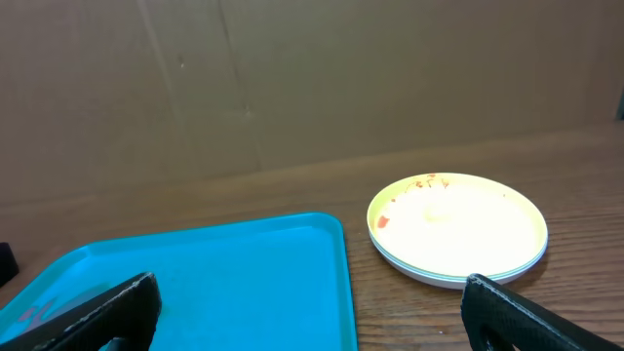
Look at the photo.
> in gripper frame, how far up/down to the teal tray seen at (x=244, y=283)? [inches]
7.5 inches down
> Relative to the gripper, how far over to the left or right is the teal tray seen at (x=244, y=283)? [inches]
3.0 inches left
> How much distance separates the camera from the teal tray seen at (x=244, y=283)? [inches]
approx. 14.2 inches
